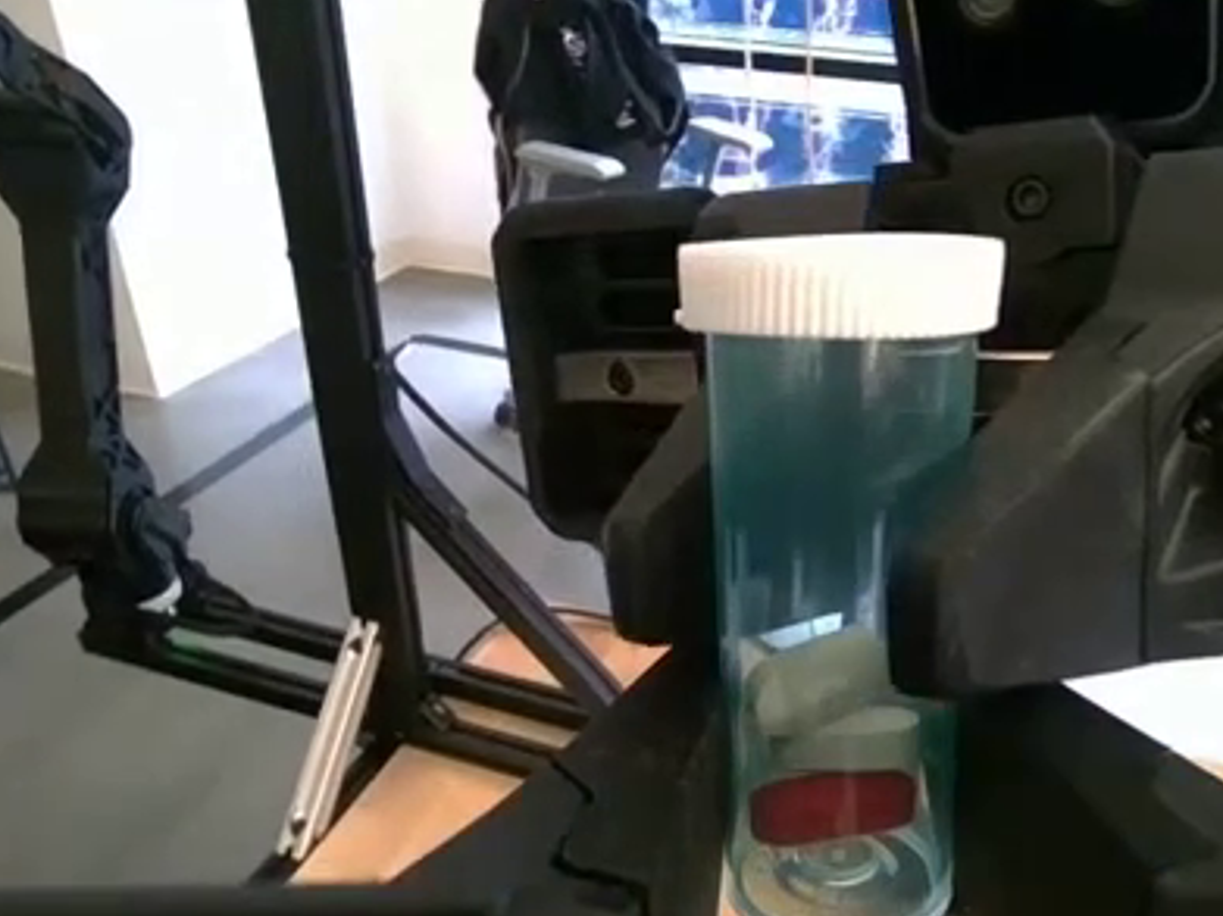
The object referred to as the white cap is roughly 2.7cm long.
